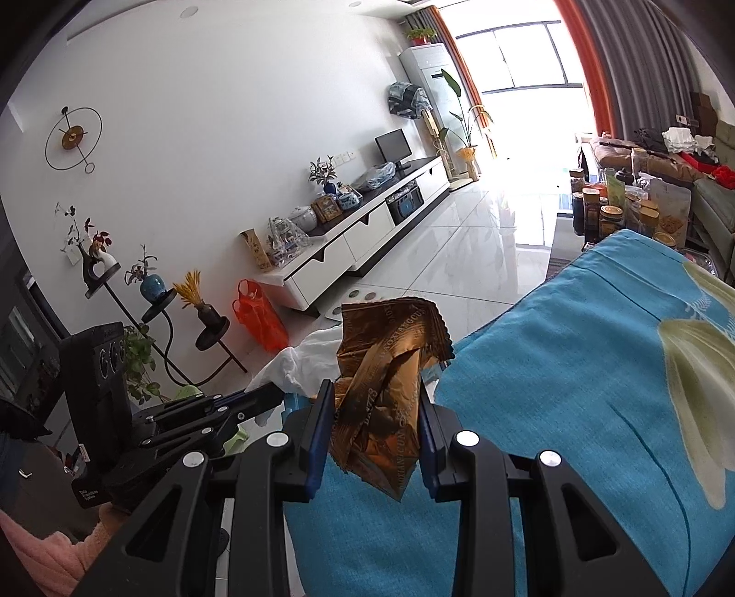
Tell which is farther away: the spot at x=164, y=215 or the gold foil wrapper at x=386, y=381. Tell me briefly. It's the spot at x=164, y=215.
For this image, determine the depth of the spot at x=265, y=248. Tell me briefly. The depth is 1.66 m.
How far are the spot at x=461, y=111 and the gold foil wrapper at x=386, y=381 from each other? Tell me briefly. roughly 3.30 m
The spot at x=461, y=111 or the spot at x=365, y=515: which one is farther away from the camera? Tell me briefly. the spot at x=461, y=111
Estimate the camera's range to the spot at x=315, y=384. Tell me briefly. Roughly 0.19 m from the viewpoint.
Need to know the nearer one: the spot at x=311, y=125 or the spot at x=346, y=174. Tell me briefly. The closer one is the spot at x=311, y=125.
